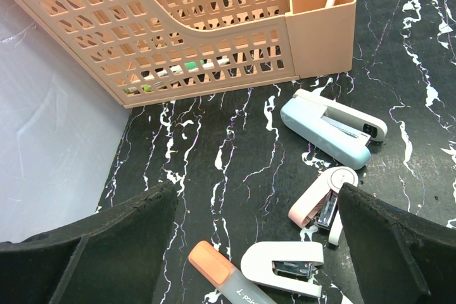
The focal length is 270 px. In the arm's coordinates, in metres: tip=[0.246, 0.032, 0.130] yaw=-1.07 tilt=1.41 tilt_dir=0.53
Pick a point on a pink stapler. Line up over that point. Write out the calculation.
Pink stapler: at (315, 205)
Going straight down, the gripper lands at: (287, 239)
Error right in the picture ≈ 0.029 m
Error up in the picture ≈ 0.023 m
Picture right, in the arm's axes = (cos(yaw), sin(yaw)) = (cos(-1.07), sin(-1.07)) = (0.480, -0.877)
Picture up, in the arm's axes = (-sin(yaw), cos(yaw)) = (0.877, 0.480)
Move = error right * picture right + error up * picture up = 0.029 * (0.480, -0.877) + 0.023 * (0.877, 0.480) = (0.034, -0.014) m
Target = tip + move = (0.246, 0.032) + (0.034, -0.014) = (0.280, 0.018) m
Length of the move = sqrt(0.034^2 + (-0.014)^2) = 0.037 m
Lined up before moving (within 0.02 m)? 0.037 >= 0.02, so no
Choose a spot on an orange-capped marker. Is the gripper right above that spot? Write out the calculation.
Orange-capped marker: at (221, 273)
Going straight down, the gripper lands at: (287, 239)
Error right in the picture ≈ -0.055 m
Error up in the picture ≈ -0.030 m
Picture right, in the arm's axes = (cos(yaw), sin(yaw)) = (cos(-1.07), sin(-1.07)) = (0.480, -0.877)
Picture up, in the arm's axes = (-sin(yaw), cos(yaw)) = (0.877, 0.480)
Move = error right * picture right + error up * picture up = -0.055 * (0.480, -0.877) + (-0.030) * (0.877, 0.480) = (-0.053, 0.034) m
Target = tip + move = (0.246, 0.032) + (-0.053, 0.034) = (0.193, 0.066) m
Length of the move = sqrt((-0.053)^2 + 0.034^2) = 0.063 m
Lined up (within 0.02 m)? 0.063 >= 0.02, so no
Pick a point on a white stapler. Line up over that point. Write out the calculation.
White stapler: at (337, 128)
Going straight down, the gripper lands at: (287, 239)
Error right in the picture ≈ 0.059 m
Error up in the picture ≈ 0.099 m
Picture right, in the arm's axes = (cos(yaw), sin(yaw)) = (cos(-1.07), sin(-1.07)) = (0.480, -0.877)
Picture up, in the arm's axes = (-sin(yaw), cos(yaw)) = (0.877, 0.480)
Move = error right * picture right + error up * picture up = 0.059 * (0.480, -0.877) + 0.099 * (0.877, 0.480) = (0.115, -0.004) m
Target = tip + move = (0.246, 0.032) + (0.115, -0.004) = (0.361, 0.028) m
Length of the move = sqrt(0.115^2 + (-0.004)^2) = 0.115 m
Lined up before moving (within 0.02 m)? 0.115 >= 0.02, so no
